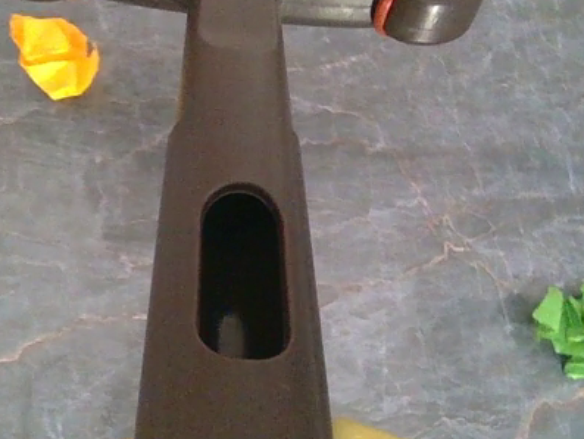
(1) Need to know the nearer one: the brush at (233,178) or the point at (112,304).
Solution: Looks like the brush at (233,178).
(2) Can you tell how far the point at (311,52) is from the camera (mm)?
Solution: Roughly 333 mm.
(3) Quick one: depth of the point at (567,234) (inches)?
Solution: Roughly 13.5 in.
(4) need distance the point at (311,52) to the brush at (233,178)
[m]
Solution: Straight line: 0.267 m.
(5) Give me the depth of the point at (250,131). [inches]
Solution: Close to 3.5 in.
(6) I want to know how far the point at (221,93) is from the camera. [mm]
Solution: Roughly 93 mm from the viewpoint.
